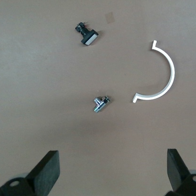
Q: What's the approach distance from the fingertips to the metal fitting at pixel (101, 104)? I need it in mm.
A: 397 mm
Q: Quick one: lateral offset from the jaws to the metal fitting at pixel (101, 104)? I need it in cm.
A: 6.5 cm to the left
